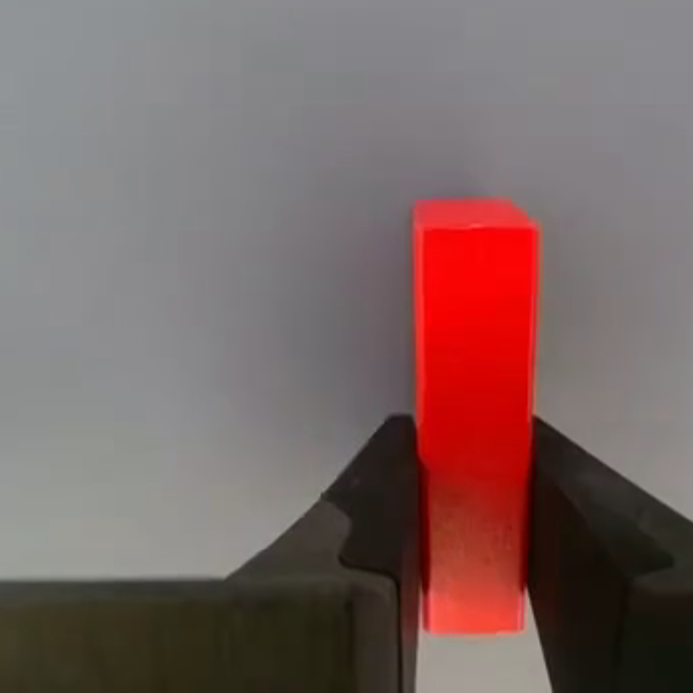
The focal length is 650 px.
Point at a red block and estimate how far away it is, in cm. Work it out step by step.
Pixel: (472, 407)
Edge pixels: (415, 417), (530, 417)
Span in pixels = 530 - 415 = 115 px
Physical span ≈ 1.6 cm
Depth = focal length * physical span / span in pixels = 650 * 1.6 / 115 = 9.0 cm
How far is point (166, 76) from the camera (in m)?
0.094
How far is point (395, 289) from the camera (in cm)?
11.1
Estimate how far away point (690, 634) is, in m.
0.053
